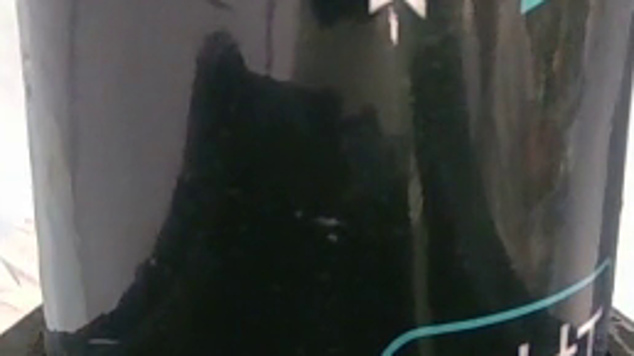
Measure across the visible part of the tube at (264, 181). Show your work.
Physical span ≈ 5.8 cm
Edges: (35, 181), (620, 181)
Span in the image = 620 - 35 = 585 px
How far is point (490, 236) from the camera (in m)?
0.08
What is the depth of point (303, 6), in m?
0.07
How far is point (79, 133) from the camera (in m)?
0.09
